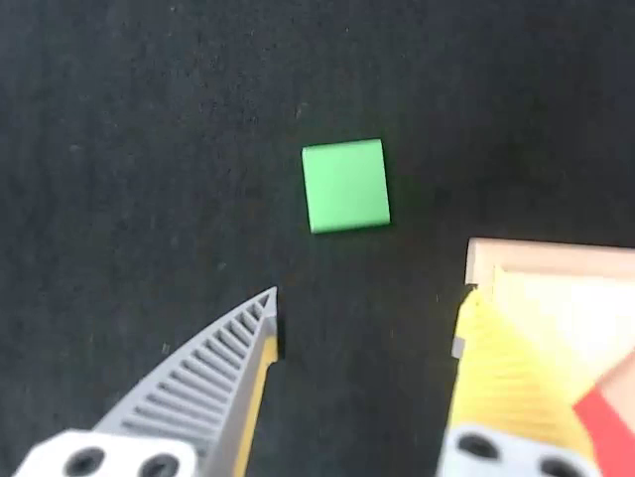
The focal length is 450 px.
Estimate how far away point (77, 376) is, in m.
0.198
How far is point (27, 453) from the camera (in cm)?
19.9
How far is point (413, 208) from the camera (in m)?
0.201
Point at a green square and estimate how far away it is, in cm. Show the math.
Pixel: (345, 186)
Opposite edges: (341, 143), (351, 229)
Apparent size = √((351 - 341)² + (229 - 143)²) = 87 px
True size ≈ 3.9 cm
Depth = focal length × true size / apparent size = 450 × 3.9 / 87 = 20.2 cm
